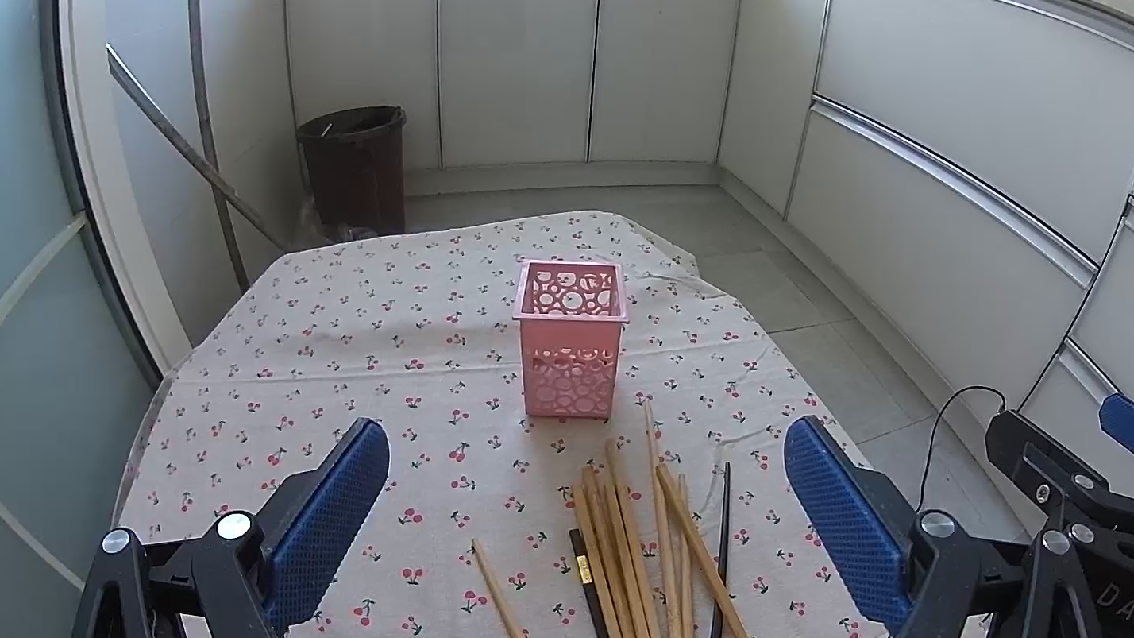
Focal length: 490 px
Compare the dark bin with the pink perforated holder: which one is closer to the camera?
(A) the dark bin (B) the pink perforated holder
(B) the pink perforated holder

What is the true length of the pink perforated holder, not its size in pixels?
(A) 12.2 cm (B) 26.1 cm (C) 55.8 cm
(A) 12.2 cm

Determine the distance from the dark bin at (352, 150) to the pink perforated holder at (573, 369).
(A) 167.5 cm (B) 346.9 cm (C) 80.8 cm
(C) 80.8 cm

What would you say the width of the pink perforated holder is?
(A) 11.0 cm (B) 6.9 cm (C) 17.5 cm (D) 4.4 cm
(B) 6.9 cm

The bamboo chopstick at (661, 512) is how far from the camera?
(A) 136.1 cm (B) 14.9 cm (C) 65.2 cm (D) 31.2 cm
(D) 31.2 cm

